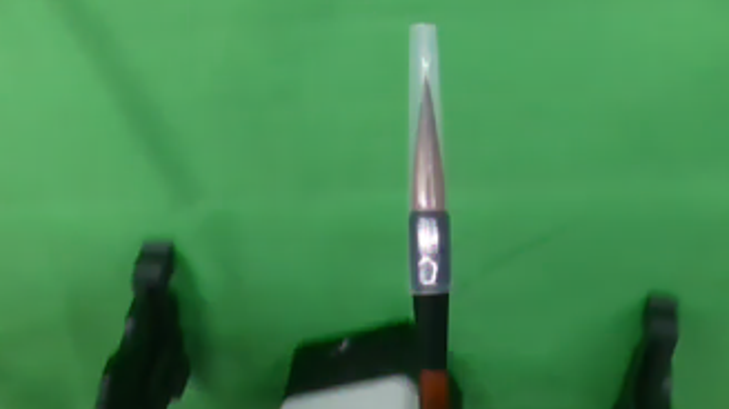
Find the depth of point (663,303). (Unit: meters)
0.469 m
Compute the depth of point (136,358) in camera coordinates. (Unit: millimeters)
465 mm
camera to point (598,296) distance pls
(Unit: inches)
18.7 in
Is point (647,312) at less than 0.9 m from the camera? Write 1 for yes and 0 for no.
1
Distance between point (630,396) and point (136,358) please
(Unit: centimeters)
23.9 cm
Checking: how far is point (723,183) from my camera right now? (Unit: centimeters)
41.6 cm
